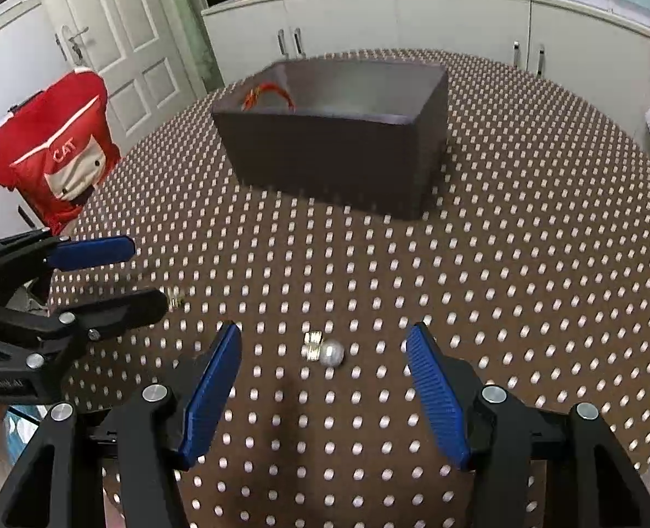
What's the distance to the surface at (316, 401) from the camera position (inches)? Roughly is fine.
I'd say 6 inches.
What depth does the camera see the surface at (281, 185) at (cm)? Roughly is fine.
I'd say 23 centimeters.
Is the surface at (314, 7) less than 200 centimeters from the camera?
yep
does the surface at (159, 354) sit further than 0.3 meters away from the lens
nope
